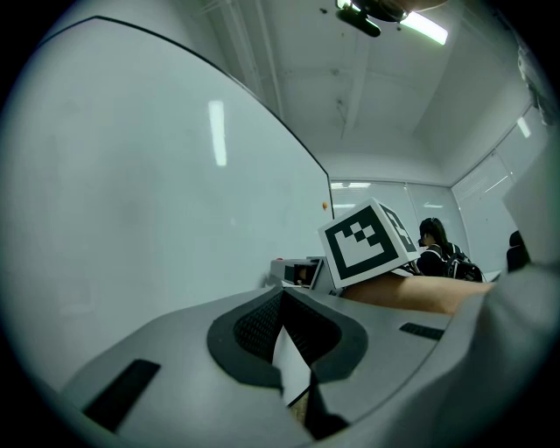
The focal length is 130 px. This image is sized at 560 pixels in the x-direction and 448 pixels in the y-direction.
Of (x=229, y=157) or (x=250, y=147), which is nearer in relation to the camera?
(x=229, y=157)

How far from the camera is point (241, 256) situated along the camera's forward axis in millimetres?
200

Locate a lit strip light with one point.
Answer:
(423, 29)

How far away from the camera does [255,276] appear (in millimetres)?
212

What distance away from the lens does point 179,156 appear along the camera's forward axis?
0.490 feet

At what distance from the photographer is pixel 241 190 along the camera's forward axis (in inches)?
8.97

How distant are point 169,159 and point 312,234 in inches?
15.13

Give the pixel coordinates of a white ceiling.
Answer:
(385, 105)

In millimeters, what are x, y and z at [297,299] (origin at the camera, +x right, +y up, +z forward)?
(11, -55, 87)

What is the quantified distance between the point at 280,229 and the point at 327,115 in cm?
261.6

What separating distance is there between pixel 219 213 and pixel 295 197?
0.229 metres

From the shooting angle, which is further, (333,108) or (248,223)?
(333,108)

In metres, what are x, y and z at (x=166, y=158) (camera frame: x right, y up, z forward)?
(-0.155, 0.087, 0.134)

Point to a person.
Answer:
[438,249]

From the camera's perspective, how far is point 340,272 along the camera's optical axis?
103 mm

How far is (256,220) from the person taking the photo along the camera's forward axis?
0.242 meters

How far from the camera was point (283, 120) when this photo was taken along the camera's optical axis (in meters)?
1.894

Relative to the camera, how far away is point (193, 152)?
0.546ft

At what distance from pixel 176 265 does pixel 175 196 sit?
8.6 cm

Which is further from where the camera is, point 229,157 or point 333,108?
point 333,108
